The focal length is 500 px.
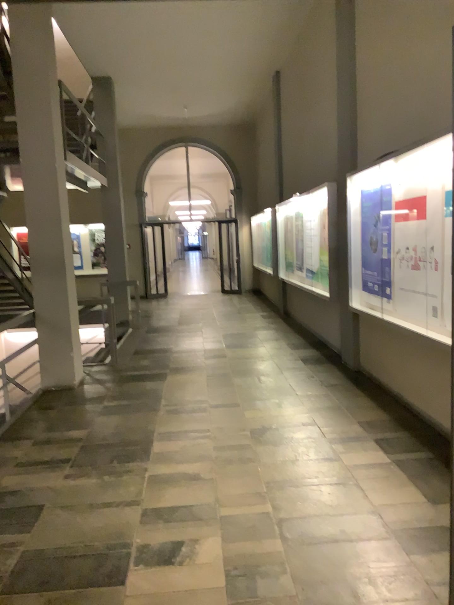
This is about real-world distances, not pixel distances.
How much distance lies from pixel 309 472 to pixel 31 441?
230 centimetres

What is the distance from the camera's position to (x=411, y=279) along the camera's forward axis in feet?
13.5

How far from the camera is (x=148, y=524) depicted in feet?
9.18

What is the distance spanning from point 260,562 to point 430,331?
2114mm

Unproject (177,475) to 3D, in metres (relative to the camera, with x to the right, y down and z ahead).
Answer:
(-0.33, 1.21, 3.38)

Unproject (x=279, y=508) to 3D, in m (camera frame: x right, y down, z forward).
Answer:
(0.31, 1.23, 2.90)

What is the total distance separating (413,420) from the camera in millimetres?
4148

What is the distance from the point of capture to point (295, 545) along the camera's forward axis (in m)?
2.54

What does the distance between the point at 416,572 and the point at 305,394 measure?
2602mm

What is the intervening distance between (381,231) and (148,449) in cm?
289

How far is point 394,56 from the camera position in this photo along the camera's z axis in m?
4.38

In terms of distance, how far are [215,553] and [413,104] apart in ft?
11.8

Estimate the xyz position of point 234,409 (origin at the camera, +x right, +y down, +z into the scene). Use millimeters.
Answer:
(75, 1042, 4621)

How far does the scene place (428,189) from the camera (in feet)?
12.6

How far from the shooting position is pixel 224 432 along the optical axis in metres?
4.08

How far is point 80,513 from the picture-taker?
2.95 m

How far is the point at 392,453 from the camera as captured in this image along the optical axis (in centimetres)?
356

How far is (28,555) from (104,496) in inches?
25.4
